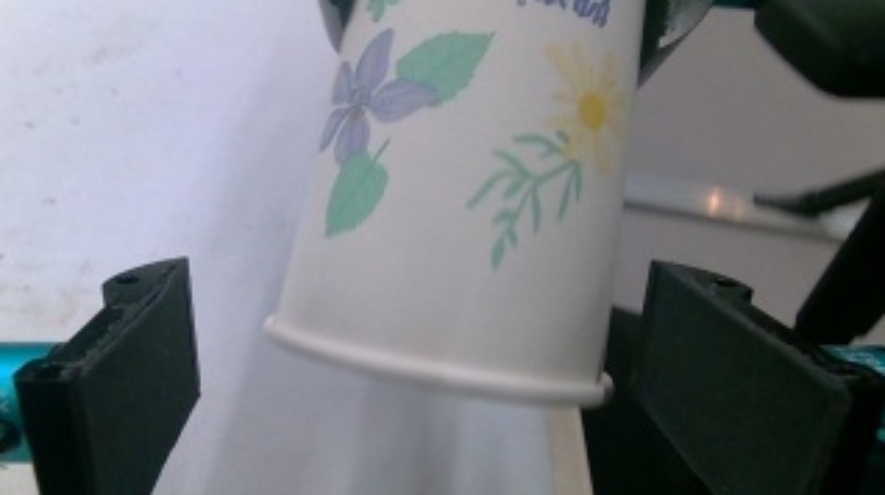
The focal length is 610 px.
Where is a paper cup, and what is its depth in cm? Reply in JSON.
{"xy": [449, 282], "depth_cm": 9.0}
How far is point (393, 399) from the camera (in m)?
0.194
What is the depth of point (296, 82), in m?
0.310
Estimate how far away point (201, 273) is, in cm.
22.3
